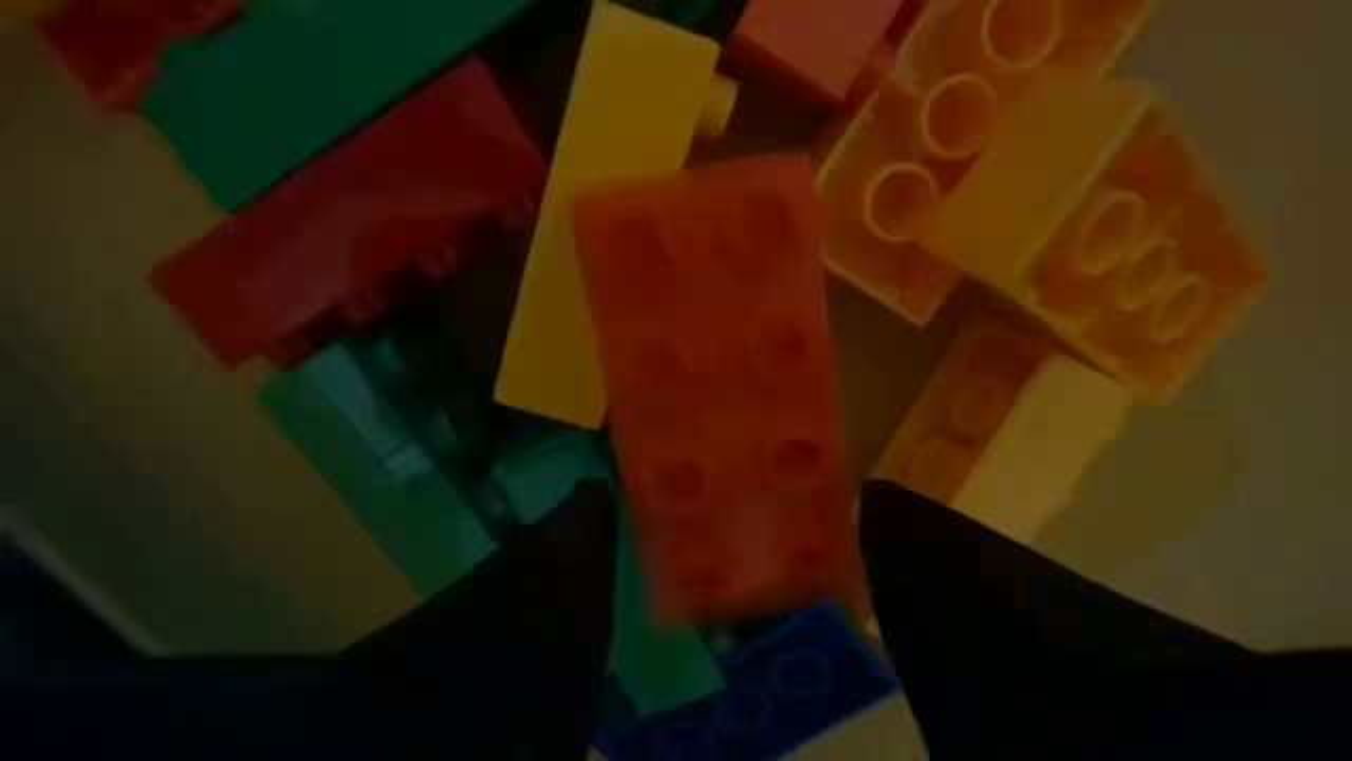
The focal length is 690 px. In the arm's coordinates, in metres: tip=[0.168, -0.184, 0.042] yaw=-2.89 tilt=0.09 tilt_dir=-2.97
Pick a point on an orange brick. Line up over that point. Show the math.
Orange brick: at (715, 402)
Spot straight below the gripper: (744, 505)
Error right in the image ≈ -0.006 m
Error up in the image ≈ 0.021 m
Image right, in the arm's axes = (cos(yaw), sin(yaw)) = (cos(-2.89), sin(-2.89)) = (-0.969, -0.249)
Image up, in the arm's axes = (-sin(yaw), cos(yaw)) = (0.249, -0.969)
Move = error right × image right + error up × image up = -0.006 × (-0.969, -0.249) + 0.021 × (0.249, -0.969) = (0.011, -0.019) m
Target = tip + move = (0.168, -0.184) + (0.011, -0.019) = (0.179, -0.203) m
Length of the move = √(0.011² + (-0.019)²) = 0.022 m
Already lined up (within 0.02 m)? 0.022 ≥ 0.02, so no
